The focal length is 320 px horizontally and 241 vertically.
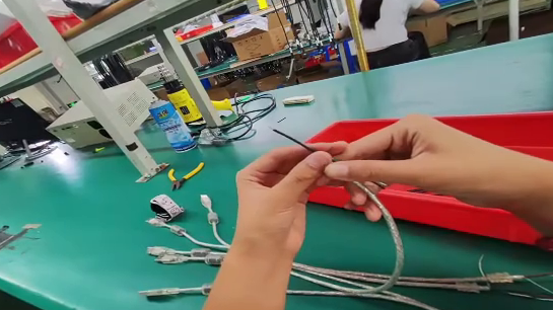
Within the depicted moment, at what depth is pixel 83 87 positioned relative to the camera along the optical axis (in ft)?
2.102

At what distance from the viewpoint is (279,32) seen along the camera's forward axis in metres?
3.359

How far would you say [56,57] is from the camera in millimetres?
600

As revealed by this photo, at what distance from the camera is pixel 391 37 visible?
2454 millimetres

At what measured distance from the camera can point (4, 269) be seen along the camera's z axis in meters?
0.497

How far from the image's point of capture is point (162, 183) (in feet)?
2.337

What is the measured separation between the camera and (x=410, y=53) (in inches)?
106.81

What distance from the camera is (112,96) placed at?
1.327 metres
